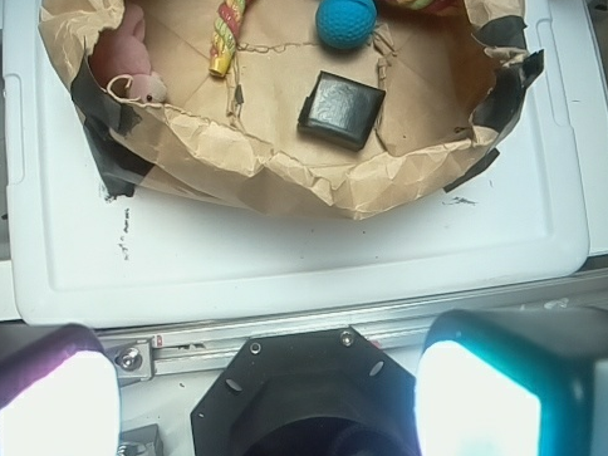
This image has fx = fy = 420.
In camera directions, the black box seen at (x=343, y=111) must be moved to the white lid seen at (x=289, y=246) by 3.5 cm to the left, 9.2 cm down and 1.3 cm forward.
In the camera's frame, moving the teal ball seen at (x=346, y=18) to where the black box seen at (x=343, y=111) is takes 0.1 cm to the left, 6.0 cm down and 0.8 cm forward.
